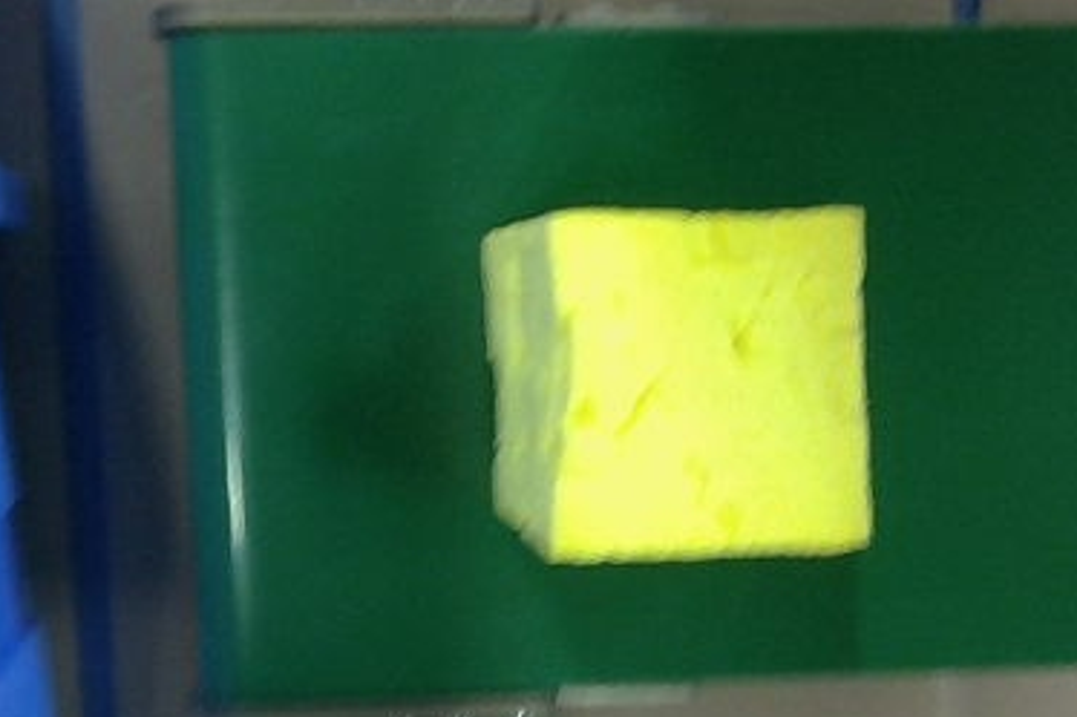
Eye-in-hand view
The breadth of the yellow block is about 7.4cm.
